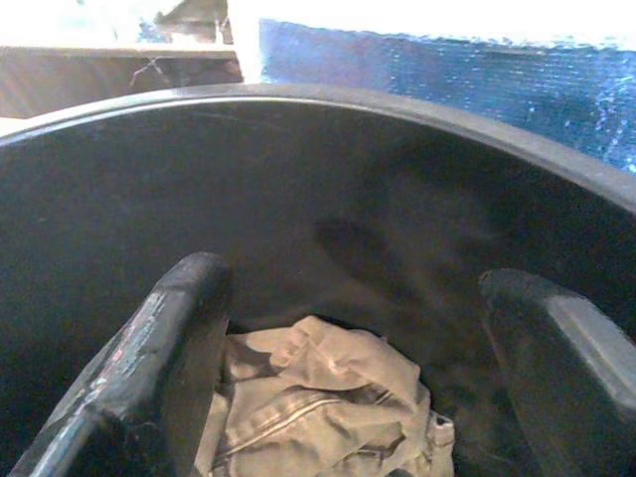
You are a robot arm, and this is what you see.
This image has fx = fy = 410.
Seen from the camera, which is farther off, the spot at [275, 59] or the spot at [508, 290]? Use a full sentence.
Checking the spot at [275, 59] against the spot at [508, 290], the farther from the camera turns out to be the spot at [275, 59].

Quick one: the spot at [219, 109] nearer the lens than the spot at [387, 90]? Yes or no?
Yes

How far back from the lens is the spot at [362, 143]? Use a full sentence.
The estimated depth of the spot at [362, 143] from the camera is 0.148 metres.

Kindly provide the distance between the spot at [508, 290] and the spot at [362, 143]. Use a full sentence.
A string stretched from the spot at [508, 290] to the spot at [362, 143] would measure 0.081 metres.

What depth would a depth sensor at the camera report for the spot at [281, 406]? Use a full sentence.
The z-distance from the camera to the spot at [281, 406] is 0.215 metres.

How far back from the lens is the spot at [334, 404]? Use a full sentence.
From the lens, the spot at [334, 404] is about 0.209 metres away.

